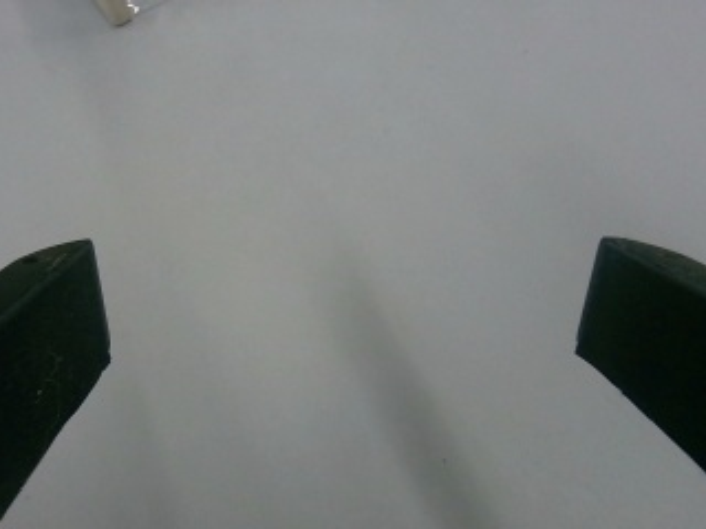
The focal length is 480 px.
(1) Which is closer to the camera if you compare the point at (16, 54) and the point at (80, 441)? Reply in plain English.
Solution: Measured from the camera, the closer of the point at (16, 54) and the point at (80, 441) is the point at (80, 441).
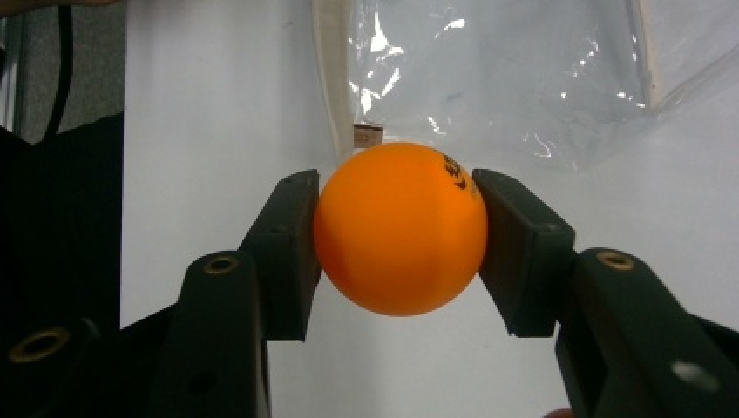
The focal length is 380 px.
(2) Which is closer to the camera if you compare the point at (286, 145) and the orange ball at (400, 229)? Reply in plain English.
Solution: Measured from the camera, the closer of the point at (286, 145) and the orange ball at (400, 229) is the orange ball at (400, 229).
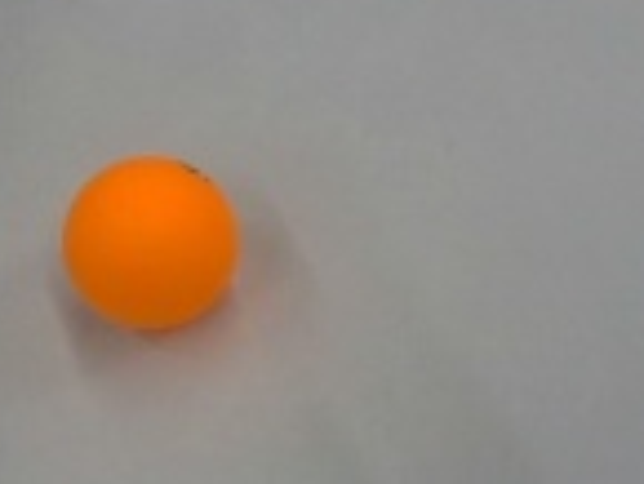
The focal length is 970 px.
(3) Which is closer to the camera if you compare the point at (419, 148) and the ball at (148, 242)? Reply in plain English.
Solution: Measured from the camera, the closer of the point at (419, 148) and the ball at (148, 242) is the ball at (148, 242).
